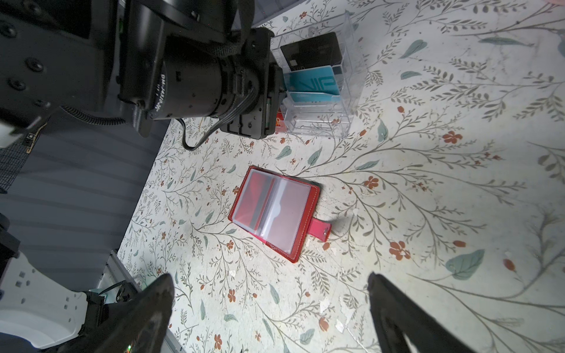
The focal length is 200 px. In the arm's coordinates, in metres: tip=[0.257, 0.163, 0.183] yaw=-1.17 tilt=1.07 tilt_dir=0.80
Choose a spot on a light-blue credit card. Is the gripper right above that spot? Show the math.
Light-blue credit card: at (308, 98)
Where the gripper would land: (359, 282)
Error right in the image ≈ -0.019 m
Error up in the image ≈ 0.239 m
Image right, in the arm's axes = (cos(yaw), sin(yaw)) = (cos(-1.17), sin(-1.17)) = (0.390, -0.921)
Image up, in the arm's axes = (-sin(yaw), cos(yaw)) = (0.921, 0.390)
Move = error right × image right + error up × image up = -0.019 × (0.390, -0.921) + 0.239 × (0.921, 0.390) = (0.213, 0.111) m
New position = tip + move = (0.257, 0.163) + (0.213, 0.111) = (0.470, 0.274) m
Distance to move = √(0.213² + 0.111²) = 0.240 m
Lined up (within 0.02 m)? 0.240 ≥ 0.02, so no
